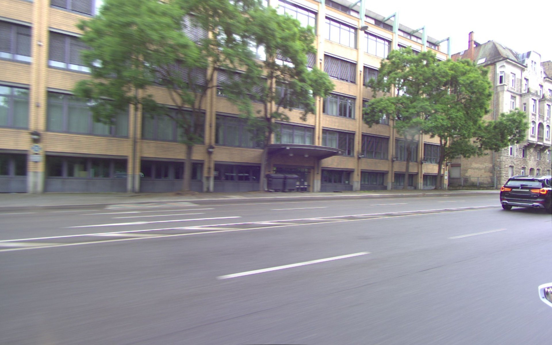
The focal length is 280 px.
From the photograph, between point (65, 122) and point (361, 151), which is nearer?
point (65, 122)

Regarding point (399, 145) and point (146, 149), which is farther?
point (399, 145)

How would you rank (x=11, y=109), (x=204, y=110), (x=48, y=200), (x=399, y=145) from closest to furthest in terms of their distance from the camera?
(x=48, y=200)
(x=11, y=109)
(x=204, y=110)
(x=399, y=145)

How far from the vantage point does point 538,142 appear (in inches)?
1793

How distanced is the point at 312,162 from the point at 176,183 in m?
14.1

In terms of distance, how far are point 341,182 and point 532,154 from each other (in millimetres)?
36672

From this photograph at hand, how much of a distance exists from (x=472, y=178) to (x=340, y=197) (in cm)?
3624

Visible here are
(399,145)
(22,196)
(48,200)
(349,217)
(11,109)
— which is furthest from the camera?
(399,145)

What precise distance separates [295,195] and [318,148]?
28.0 ft

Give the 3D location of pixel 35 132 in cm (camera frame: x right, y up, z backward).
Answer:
(-1603, 265, -1873)

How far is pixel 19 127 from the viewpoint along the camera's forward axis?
62.1 feet

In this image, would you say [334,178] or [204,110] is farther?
[334,178]

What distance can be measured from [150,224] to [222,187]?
718 inches

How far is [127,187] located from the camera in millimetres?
21837

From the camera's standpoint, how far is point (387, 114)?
31886 millimetres

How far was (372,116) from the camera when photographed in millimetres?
27376

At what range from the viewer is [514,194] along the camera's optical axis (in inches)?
486

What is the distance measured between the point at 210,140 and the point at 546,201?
72.5 feet

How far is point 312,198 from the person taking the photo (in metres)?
17.6

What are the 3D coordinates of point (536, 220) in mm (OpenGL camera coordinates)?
(8848, -1512, -9685)

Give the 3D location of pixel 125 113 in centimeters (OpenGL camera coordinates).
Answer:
(-1208, 464, -2243)

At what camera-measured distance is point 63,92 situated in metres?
20.1

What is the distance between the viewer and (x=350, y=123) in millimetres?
33231
